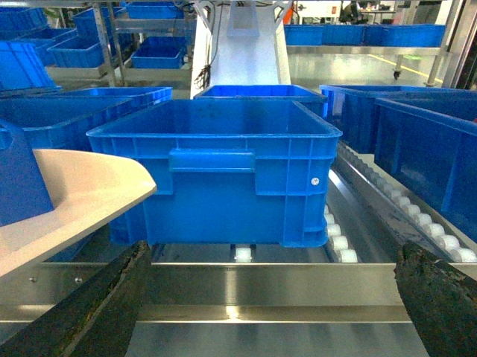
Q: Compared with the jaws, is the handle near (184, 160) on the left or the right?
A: Left
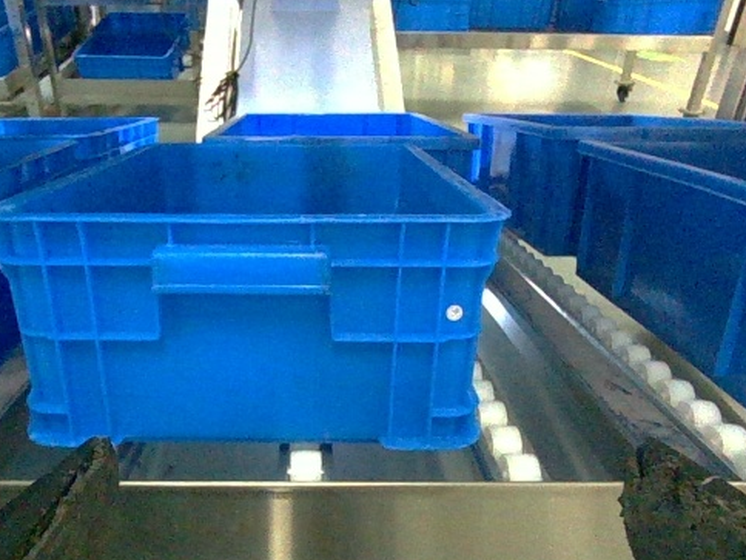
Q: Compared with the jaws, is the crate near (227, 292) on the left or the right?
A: Left
